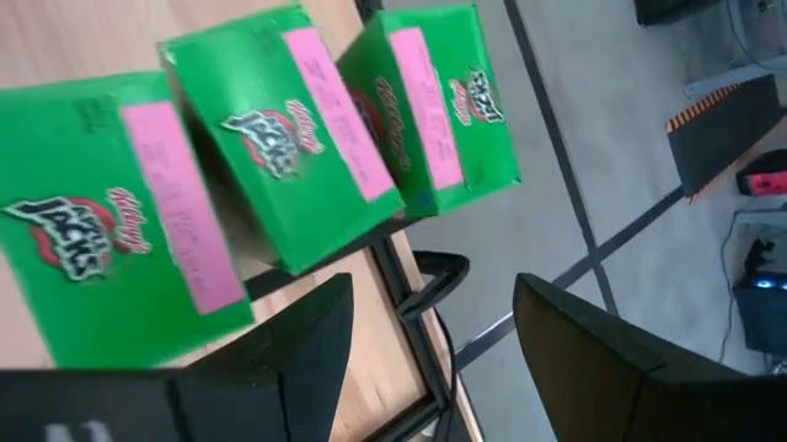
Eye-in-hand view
I want to know the distance between the gripper fingertips and the green cereal box @ <252, 68>.
A: 16.9 centimeters B: 7.9 centimeters C: 78.6 centimeters D: 36.5 centimeters
=> B
